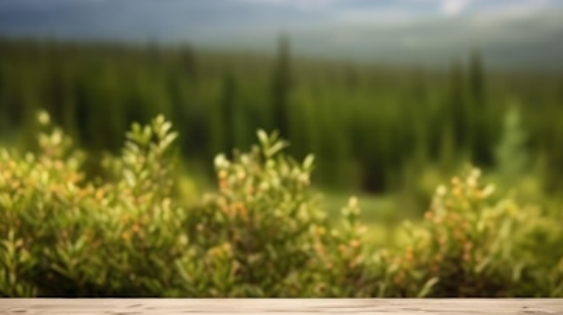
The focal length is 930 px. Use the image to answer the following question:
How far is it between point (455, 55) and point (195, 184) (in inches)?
212

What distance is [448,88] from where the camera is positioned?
16674mm

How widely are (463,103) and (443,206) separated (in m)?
13.9

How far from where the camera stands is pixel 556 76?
1700 cm

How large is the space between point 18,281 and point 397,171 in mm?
15356

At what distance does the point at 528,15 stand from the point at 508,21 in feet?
1.13

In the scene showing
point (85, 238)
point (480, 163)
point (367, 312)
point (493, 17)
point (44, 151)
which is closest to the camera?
point (367, 312)

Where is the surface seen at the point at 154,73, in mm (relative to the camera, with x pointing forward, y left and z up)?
(15464, 2097, 1389)

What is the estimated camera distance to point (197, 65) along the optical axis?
1617 cm

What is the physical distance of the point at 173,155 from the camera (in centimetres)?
342

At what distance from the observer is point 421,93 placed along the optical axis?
17.3 metres

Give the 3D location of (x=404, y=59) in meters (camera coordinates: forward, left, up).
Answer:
(15.74, -2.09, 1.66)

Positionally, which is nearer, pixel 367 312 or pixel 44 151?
pixel 367 312

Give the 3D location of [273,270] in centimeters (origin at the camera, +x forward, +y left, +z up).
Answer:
(343, 3, -41)

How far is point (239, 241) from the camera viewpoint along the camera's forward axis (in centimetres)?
345

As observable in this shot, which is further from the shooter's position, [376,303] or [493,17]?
[493,17]

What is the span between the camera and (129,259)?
10.8ft

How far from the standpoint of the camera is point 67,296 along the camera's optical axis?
3249mm

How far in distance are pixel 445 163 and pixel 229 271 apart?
595 inches

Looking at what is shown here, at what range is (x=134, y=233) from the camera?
3.29 metres

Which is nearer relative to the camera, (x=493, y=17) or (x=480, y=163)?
(x=493, y=17)

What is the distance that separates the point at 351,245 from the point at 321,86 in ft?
44.0

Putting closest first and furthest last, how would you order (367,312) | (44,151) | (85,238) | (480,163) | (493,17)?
1. (367,312)
2. (85,238)
3. (44,151)
4. (493,17)
5. (480,163)
